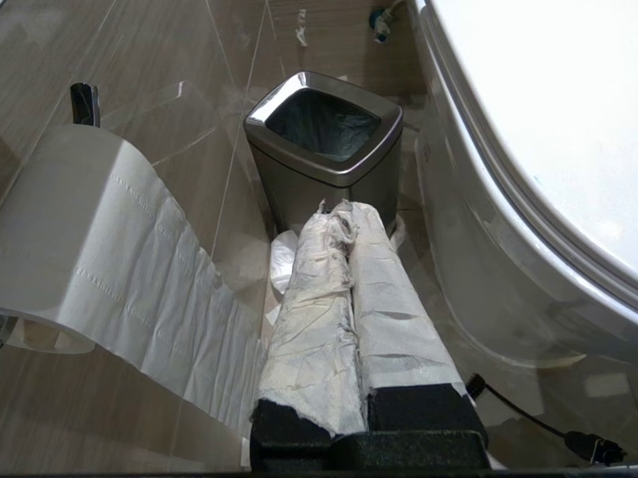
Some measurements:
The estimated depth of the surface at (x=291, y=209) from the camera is 778 mm.
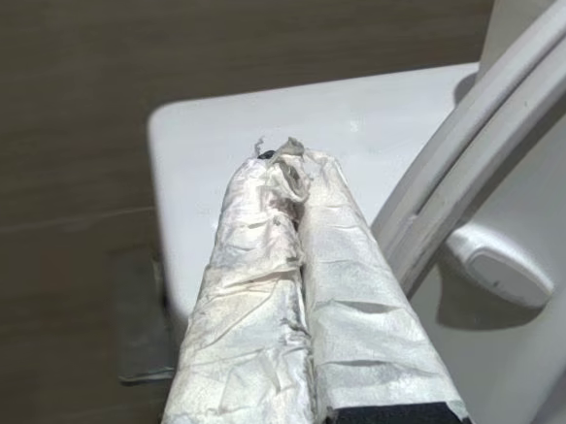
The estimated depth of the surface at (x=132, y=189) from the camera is 560 mm.
